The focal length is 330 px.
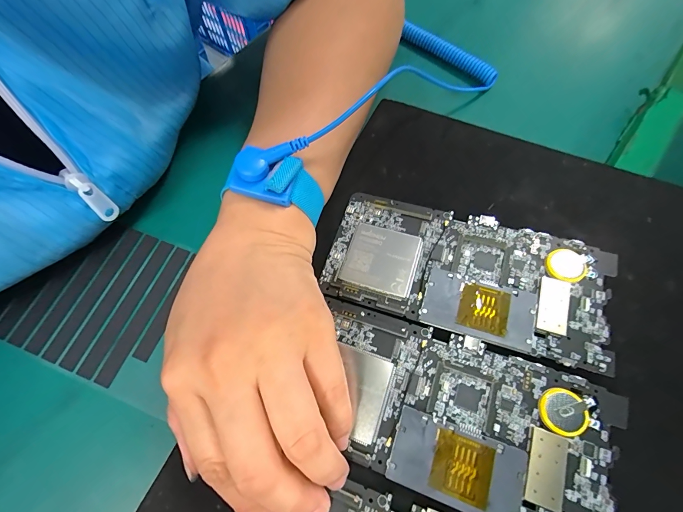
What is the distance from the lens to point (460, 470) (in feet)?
0.49

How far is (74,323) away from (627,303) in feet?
1.06

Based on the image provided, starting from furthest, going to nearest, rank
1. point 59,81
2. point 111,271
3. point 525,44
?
1. point 525,44
2. point 111,271
3. point 59,81

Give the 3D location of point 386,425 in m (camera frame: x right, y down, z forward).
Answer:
(0.022, 0.084, 0.163)

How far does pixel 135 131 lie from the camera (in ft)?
0.64

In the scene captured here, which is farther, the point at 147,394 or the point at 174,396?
the point at 147,394

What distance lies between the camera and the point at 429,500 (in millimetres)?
147

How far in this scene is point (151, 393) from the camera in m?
0.19

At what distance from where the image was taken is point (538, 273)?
0.18 meters

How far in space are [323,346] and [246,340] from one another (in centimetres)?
3.3

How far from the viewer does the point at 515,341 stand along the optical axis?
0.551ft

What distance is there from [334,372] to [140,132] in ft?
0.59

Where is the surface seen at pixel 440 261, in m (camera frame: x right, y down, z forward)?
(0.058, 0.003, 0.193)

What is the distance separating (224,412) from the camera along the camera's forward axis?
12.3 centimetres

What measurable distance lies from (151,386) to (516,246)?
0.748 ft

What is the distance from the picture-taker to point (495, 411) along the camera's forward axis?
15.7 cm

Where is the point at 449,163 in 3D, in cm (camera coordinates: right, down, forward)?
(7.5, -6.5, 22.8)

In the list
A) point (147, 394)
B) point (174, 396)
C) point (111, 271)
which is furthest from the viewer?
point (111, 271)

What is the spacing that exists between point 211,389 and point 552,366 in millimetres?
159

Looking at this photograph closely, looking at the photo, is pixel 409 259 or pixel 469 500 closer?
pixel 469 500

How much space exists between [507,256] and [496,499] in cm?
11.9

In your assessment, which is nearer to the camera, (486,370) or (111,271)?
(486,370)

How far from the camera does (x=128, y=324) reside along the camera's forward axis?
203 millimetres
